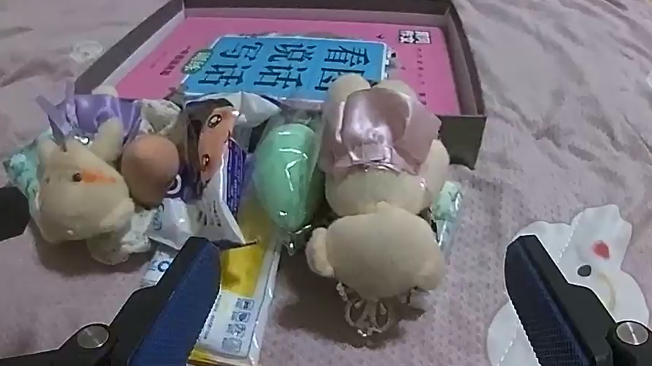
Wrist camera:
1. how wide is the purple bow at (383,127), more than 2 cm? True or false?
true
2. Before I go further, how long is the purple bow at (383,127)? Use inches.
I'd put the purple bow at (383,127) at 2.1 in.
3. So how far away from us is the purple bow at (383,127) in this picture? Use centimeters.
Depth: 20.4 cm.
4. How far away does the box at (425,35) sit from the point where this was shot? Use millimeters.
The box at (425,35) sits about 449 mm away.
